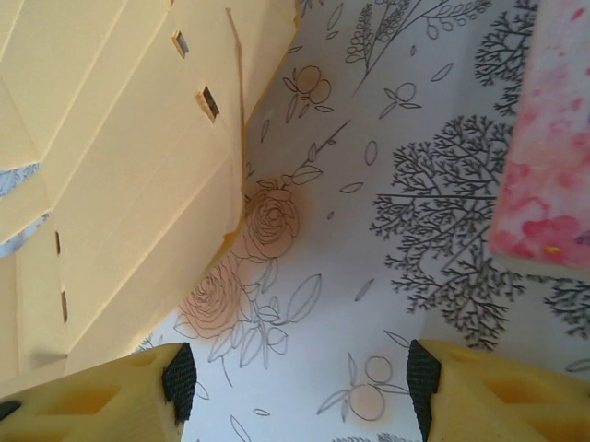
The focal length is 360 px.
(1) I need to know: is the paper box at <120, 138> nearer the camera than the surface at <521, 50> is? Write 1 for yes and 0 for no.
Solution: 0
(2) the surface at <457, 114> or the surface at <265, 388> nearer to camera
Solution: I'd say the surface at <457, 114>.
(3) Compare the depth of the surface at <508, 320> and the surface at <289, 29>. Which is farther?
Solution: The surface at <289, 29> is further away.
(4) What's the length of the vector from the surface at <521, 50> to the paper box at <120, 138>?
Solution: approx 18 cm
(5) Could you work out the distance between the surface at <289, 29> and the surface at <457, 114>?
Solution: The distance is about 7 cm.
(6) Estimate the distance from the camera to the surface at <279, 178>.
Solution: The depth is 13 cm.
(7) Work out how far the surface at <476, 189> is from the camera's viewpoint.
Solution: 9 cm.
